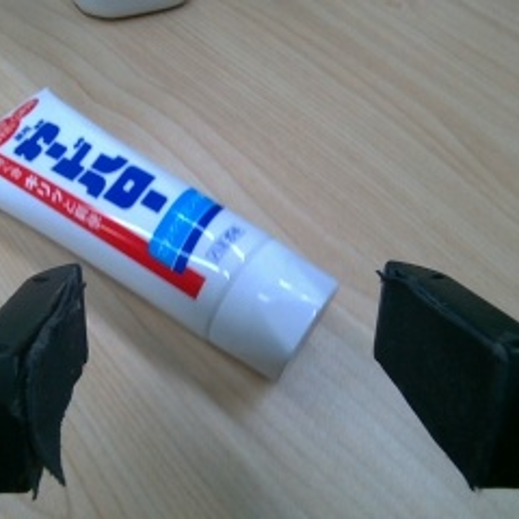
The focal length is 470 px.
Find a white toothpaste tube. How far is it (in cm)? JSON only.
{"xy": [44, 167], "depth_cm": 16.8}
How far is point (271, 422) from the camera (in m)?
0.15
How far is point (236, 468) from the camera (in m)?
0.15
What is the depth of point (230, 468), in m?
0.15
